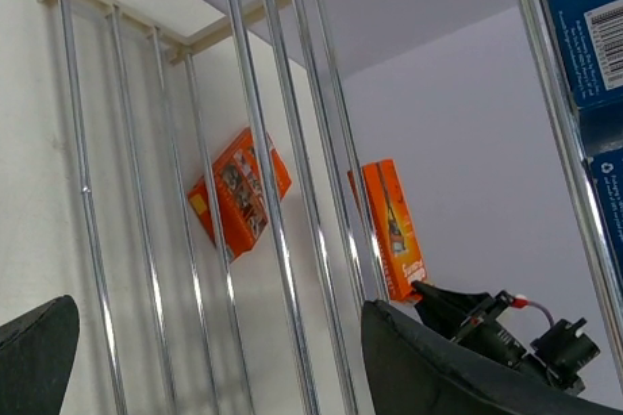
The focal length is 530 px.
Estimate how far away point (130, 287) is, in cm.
47.9
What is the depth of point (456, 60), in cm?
92.6
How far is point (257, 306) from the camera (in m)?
0.646
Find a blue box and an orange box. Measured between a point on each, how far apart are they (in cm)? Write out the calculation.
Blue box: pixel (597, 25), depth ≈ 23.9 cm
Orange box: pixel (393, 226), depth ≈ 69.3 cm
Difference in the image plane ≈ 8.4 cm
Depth difference = 69.3 - 23.9 = 45.4 cm
Straight-line distance = √(difference in the image plane² + depth difference²) = √(8.4² + 45.4²) = 46.2 cm
